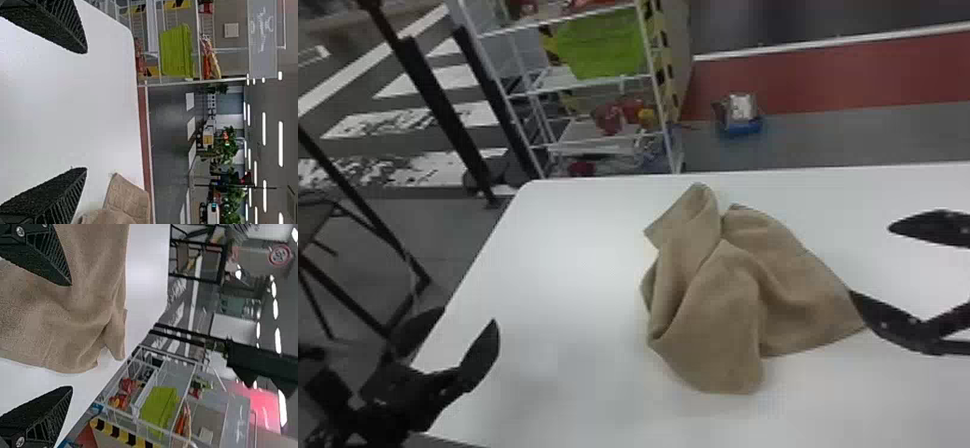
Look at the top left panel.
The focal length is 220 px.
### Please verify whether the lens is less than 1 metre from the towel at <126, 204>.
Yes.

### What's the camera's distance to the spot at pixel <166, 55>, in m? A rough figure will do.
Depth: 1.51 metres.

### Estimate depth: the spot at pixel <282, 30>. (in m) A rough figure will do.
Approximately 1.73 metres.

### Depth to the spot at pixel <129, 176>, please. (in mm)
Estimated at 598 millimetres.

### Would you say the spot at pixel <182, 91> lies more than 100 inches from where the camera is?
Yes.

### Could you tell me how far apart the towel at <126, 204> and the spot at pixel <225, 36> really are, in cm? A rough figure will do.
Looks like 190 centimetres.

